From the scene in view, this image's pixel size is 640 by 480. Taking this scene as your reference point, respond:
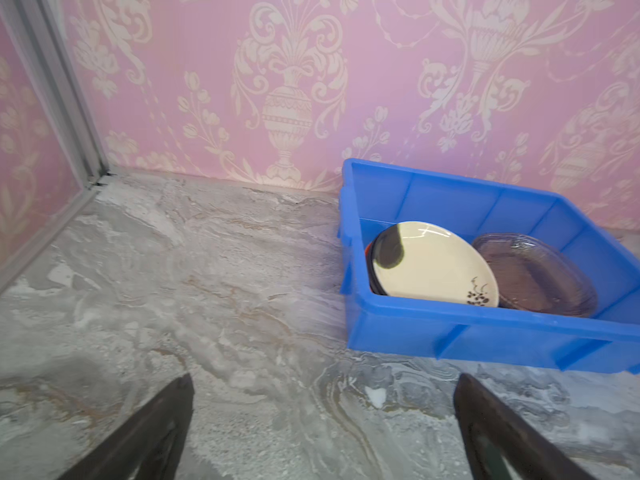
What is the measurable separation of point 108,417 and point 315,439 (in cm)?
16.9

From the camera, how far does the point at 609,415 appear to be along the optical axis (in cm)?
28.7

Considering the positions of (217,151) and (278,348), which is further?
(217,151)

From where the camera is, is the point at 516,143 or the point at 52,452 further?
the point at 516,143

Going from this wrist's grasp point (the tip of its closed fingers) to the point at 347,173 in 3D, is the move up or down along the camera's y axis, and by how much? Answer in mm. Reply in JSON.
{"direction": "up", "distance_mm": 134}

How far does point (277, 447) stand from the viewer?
222 millimetres

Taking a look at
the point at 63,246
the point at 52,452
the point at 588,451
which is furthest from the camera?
the point at 63,246

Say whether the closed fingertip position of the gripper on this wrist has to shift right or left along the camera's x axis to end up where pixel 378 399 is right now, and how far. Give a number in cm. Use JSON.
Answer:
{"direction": "right", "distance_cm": 5.5}

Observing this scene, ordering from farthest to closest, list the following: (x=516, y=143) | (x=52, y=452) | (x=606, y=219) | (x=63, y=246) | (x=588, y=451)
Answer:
(x=606, y=219) → (x=516, y=143) → (x=63, y=246) → (x=588, y=451) → (x=52, y=452)

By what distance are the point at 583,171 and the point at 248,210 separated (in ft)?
2.120

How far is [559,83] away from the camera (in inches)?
16.38

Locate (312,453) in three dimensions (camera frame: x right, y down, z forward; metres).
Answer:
(-0.006, 0.164, 0.224)

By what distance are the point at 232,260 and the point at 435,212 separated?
1.060ft

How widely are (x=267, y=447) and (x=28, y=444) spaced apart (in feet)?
0.568

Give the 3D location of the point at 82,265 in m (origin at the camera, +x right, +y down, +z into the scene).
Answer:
(-0.275, 0.027, 0.314)

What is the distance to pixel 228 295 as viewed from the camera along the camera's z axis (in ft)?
1.038

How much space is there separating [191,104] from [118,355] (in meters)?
0.346

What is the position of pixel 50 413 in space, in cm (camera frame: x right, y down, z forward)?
(-21.3, 12.9, 21.7)

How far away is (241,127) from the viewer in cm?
44.9

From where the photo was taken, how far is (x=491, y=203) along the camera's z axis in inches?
16.93

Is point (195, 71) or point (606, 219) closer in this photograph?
point (195, 71)

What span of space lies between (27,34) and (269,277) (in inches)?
16.42

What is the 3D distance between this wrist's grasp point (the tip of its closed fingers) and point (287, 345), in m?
0.201

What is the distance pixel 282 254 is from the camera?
376mm

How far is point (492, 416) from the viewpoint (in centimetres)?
7.4

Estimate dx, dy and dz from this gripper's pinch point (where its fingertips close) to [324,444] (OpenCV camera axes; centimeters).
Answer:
(0.3, 11.2, 13.3)

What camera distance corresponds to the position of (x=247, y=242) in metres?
0.381
